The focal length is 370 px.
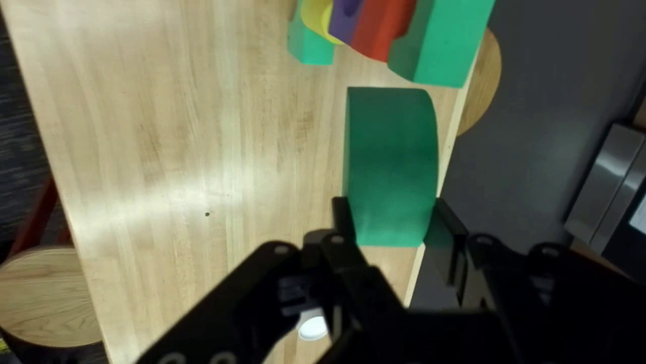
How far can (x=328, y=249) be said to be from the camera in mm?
119

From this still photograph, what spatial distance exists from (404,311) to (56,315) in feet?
3.772

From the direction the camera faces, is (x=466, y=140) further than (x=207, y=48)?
Yes

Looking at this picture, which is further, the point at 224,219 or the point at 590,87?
the point at 590,87

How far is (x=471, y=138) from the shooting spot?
212.1 cm

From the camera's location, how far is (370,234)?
0.545 feet

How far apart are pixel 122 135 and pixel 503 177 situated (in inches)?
93.10

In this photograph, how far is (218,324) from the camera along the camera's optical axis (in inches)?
3.39

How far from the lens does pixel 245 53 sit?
0.479 metres

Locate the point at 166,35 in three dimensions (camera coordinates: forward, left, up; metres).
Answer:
(0.442, 0.187, 0.175)

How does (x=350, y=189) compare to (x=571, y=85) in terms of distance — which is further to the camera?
(x=571, y=85)

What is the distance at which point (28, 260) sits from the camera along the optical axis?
844 millimetres

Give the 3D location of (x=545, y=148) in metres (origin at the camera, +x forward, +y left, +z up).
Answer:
(2.379, -1.425, 0.218)

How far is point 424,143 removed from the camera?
163 mm

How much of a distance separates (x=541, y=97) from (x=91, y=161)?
234.8 centimetres

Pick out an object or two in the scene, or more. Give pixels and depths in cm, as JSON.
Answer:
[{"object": "green half-round block", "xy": [392, 161], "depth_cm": 16.1}]

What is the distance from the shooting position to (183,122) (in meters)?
0.497

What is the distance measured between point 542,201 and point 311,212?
2537mm
